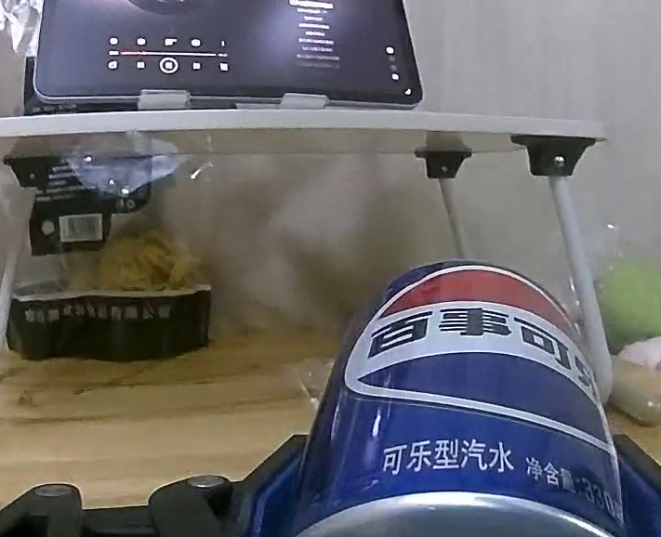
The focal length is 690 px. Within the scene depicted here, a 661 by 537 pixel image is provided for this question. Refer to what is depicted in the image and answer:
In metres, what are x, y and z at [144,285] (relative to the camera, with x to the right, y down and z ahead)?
(-0.188, 0.016, 0.684)

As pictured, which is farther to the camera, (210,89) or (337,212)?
(337,212)

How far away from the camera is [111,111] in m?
0.38

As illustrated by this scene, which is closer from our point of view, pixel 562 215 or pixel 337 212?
pixel 562 215

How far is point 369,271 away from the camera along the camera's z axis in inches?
30.92

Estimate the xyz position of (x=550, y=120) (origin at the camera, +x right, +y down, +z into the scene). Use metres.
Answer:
(0.137, -0.095, 0.416)

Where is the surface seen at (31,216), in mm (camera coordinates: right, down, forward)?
(-307, -52, 662)

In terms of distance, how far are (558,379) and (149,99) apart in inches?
12.68

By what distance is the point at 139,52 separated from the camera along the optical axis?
389 millimetres

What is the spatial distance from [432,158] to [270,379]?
0.25m

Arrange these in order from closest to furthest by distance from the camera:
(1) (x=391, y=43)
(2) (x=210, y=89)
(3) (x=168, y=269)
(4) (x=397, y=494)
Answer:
(4) (x=397, y=494)
(2) (x=210, y=89)
(1) (x=391, y=43)
(3) (x=168, y=269)

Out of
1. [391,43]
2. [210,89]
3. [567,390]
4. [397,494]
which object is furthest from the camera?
[391,43]

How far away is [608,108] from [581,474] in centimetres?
78.8

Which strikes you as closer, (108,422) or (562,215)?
(562,215)

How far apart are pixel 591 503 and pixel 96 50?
1.233ft

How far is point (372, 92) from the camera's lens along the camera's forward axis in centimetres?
43.3

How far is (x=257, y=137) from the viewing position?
1.366 feet

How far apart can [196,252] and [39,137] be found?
0.40m

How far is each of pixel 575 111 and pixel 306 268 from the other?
1.206ft

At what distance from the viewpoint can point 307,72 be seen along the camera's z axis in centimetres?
42.1

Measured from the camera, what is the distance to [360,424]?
0.357 feet

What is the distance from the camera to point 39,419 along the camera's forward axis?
19.23 inches

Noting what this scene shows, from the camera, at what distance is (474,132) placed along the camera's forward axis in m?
0.41
